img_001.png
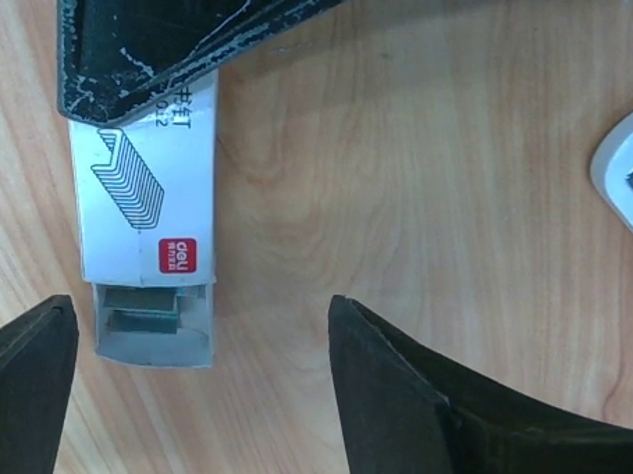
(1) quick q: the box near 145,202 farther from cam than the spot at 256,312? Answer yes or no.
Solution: no
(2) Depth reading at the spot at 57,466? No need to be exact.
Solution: I'd estimate 17 cm.
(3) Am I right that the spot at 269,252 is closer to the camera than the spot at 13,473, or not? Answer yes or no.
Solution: no
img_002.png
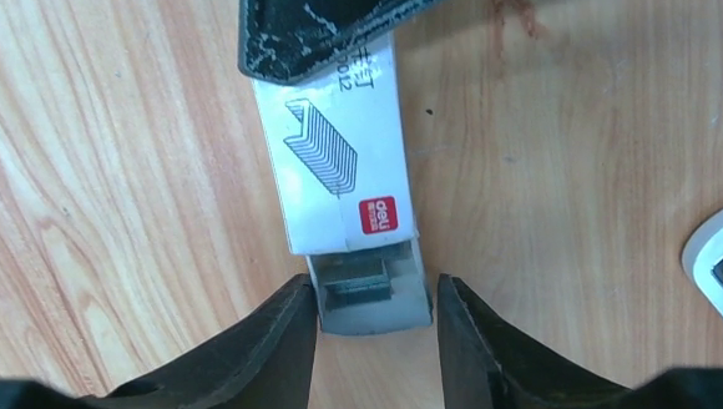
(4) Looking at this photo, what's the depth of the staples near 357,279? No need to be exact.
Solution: About 14 cm from the camera.
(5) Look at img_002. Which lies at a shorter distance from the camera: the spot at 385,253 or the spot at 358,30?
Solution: The spot at 358,30.
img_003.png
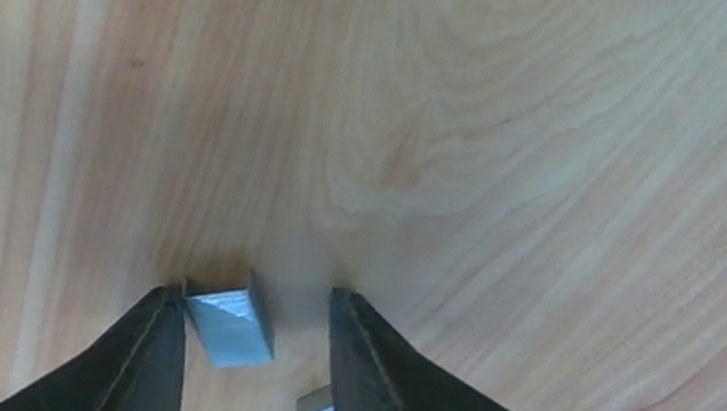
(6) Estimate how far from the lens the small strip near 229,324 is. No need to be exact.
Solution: That's 15 cm.
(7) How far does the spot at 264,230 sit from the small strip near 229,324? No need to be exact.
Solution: 2 cm
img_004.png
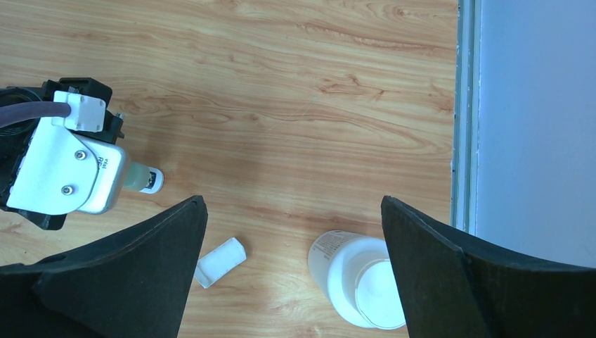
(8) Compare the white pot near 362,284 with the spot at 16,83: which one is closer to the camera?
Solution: The white pot near 362,284 sits closer.
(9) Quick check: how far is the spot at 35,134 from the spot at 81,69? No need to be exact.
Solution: Around 25 cm.
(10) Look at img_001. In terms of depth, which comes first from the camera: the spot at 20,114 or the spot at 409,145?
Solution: The spot at 20,114, I think.
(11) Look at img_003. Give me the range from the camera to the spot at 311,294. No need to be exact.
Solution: The camera is 15 cm from the spot at 311,294.
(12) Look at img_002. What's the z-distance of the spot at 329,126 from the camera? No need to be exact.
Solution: Estimated at 12 cm.
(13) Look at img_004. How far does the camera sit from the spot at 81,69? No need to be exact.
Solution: 36 cm from the camera.
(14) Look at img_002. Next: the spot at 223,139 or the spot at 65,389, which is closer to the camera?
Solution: Closer: the spot at 223,139
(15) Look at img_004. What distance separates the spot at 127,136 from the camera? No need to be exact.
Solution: About 36 cm from the camera.
